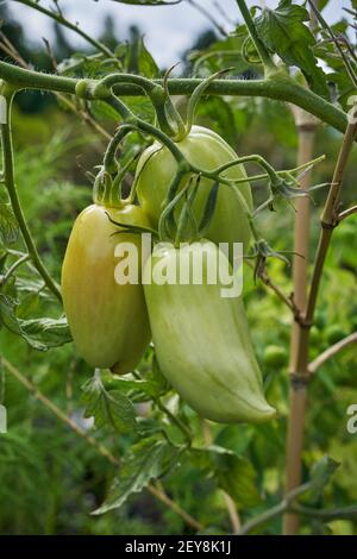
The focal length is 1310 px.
Comparing the green tomato near [202, 339] and the green leaf near [138, 470], the more distant object is the green leaf.
The estimated distance from the spot at [227, 413] to the green tomato near [202, 339] is 34 mm.
The distance from the spot at [2, 93] to the green leaf near [138, 470] is 284 mm.
The spot at [224, 369] has a depth from the camera of 572 mm.
The range from the camera to the spot at [213, 228] is 623 mm.
